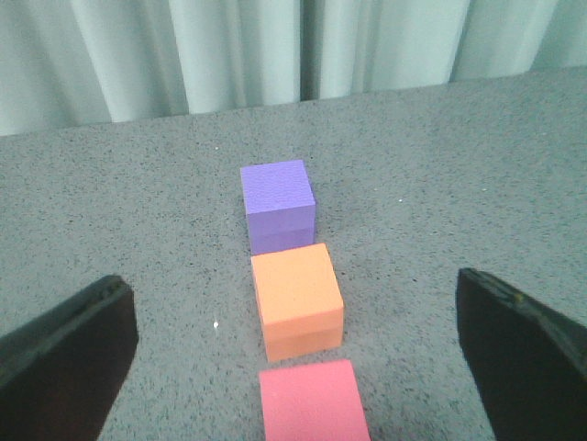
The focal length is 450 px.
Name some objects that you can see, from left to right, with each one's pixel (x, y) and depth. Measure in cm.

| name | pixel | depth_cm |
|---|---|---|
| light gray curtain | [259, 53] | 56.5 |
| purple cube | [280, 202] | 38.8 |
| orange cube | [300, 304] | 31.6 |
| pink cube | [321, 401] | 27.1 |

